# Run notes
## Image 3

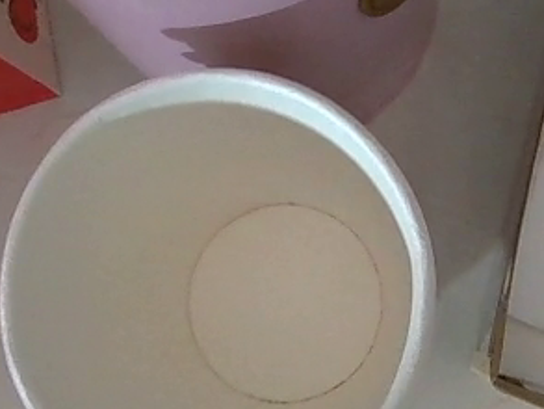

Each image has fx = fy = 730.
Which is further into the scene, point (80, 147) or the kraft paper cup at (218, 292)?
the kraft paper cup at (218, 292)

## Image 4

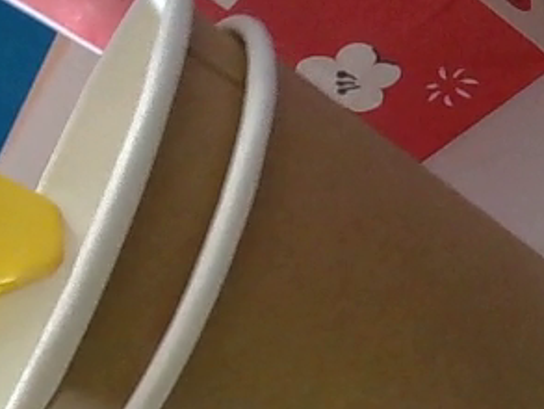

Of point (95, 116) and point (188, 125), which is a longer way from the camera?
point (95, 116)

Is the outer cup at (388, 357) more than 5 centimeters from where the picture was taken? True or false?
true

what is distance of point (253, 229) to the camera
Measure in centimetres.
8.9 centimeters

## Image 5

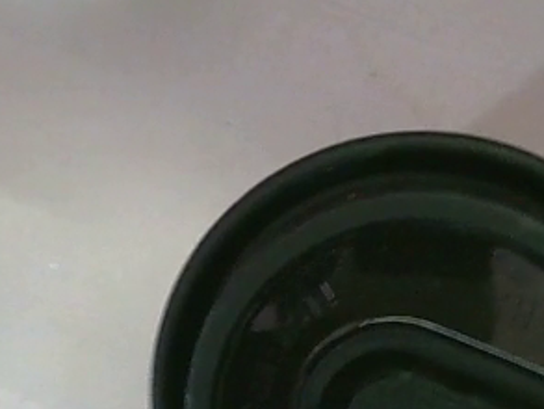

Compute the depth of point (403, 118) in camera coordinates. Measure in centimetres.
20.6 centimeters

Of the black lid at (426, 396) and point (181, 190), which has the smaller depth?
the black lid at (426, 396)

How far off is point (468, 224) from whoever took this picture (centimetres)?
11.2 centimeters

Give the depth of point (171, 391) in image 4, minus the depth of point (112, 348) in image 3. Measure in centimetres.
-9.3 centimeters

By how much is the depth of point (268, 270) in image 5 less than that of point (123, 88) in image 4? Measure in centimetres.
3.0 centimeters

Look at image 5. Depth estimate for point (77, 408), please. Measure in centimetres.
22.1 centimeters

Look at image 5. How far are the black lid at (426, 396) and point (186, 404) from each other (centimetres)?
3.8 centimeters

